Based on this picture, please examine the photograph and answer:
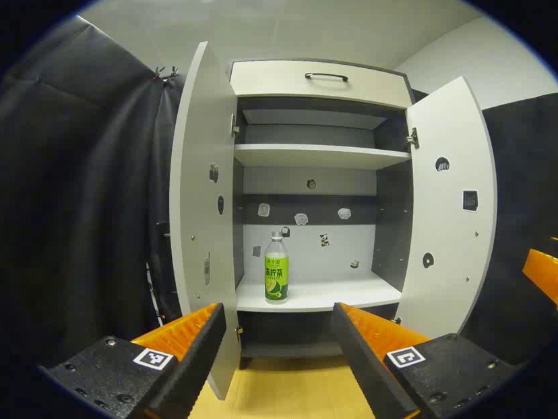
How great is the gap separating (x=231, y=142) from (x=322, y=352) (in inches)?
26.48

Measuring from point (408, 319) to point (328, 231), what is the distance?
0.425 meters

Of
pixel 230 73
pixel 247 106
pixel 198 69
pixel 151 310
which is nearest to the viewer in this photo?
pixel 198 69

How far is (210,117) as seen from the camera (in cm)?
31.1

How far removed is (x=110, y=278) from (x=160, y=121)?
28.99 inches

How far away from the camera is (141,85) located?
609mm

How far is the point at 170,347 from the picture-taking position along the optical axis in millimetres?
77

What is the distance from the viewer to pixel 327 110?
21.86 inches

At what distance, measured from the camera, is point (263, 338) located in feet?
1.818

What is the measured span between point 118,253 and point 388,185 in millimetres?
955

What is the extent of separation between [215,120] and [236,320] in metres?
0.504

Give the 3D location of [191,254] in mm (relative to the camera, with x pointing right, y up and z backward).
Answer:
(-112, -65, -253)

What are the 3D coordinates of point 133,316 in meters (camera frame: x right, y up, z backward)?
(-0.559, -0.463, -0.585)

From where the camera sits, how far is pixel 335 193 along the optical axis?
2.405ft

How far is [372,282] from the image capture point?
624 millimetres

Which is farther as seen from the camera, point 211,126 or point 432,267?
point 432,267

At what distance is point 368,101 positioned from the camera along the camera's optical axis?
464mm

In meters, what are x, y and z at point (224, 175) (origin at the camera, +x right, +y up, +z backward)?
(-0.108, 0.077, -0.409)

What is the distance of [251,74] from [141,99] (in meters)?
0.524

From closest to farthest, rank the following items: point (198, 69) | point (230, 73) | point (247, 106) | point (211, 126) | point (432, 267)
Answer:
1. point (198, 69)
2. point (211, 126)
3. point (432, 267)
4. point (230, 73)
5. point (247, 106)

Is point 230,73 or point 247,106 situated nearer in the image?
point 230,73

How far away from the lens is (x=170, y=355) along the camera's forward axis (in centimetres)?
6.4

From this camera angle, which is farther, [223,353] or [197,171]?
[223,353]
